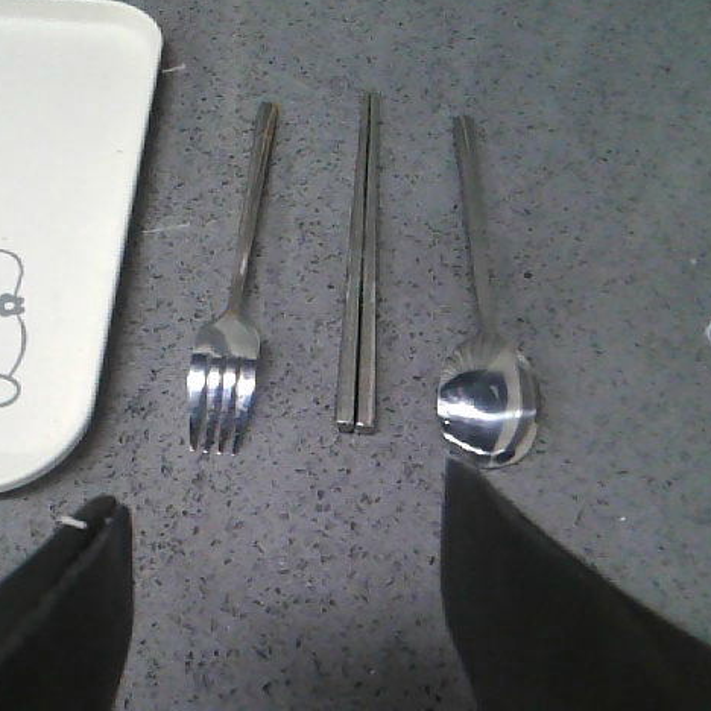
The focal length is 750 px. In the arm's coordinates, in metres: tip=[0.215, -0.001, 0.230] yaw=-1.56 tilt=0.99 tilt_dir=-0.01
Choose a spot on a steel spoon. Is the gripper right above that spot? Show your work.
Steel spoon: pixel (486, 398)
Spot straight below the gripper: (287, 703)
Gap right in the picture ≈ 0.074 m
Gap up in the picture ≈ 0.098 m
Picture right, in the arm's axes = (cos(yaw), sin(yaw)) = (cos(-1.56), sin(-1.56)) = (0.011, -1.000)
Picture up, in the arm's axes = (-sin(yaw), cos(yaw)) = (1.000, 0.011)
Move = gap right × picture right + gap up × picture up = 0.074 × (0.011, -1.000) + 0.098 × (1.000, 0.011) = (0.099, -0.073) m
New position = tip + move = (0.215, -0.001) + (0.099, -0.073) = (0.314, -0.074) m
Distance to move = √(0.099² + (-0.073)²) = 0.123 m
Lined up (within 0.02 m)? 0.123 ≥ 0.02, so no
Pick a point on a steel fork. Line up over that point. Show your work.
Steel fork: pixel (236, 298)
Spot straight below the gripper: (287, 703)
Gap right in the picture ≈ -0.016 m
Gap up in the picture ≈ 0.141 m
Picture right, in the arm's axes = (cos(yaw), sin(yaw)) = (cos(-1.56), sin(-1.56)) = (0.011, -1.000)
Picture up, in the arm's axes = (-sin(yaw), cos(yaw)) = (1.000, 0.011)
Move = gap right × picture right + gap up × picture up = -0.016 × (0.011, -1.000) + 0.141 × (1.000, 0.011) = (0.141, 0.018) m
New position = tip + move = (0.215, -0.001) + (0.141, 0.018) = (0.356, 0.017) m
Distance to move = √(0.141² + 0.018²) = 0.142 m
Already lined up (within 0.02 m)? 0.142 ≥ 0.02, so no
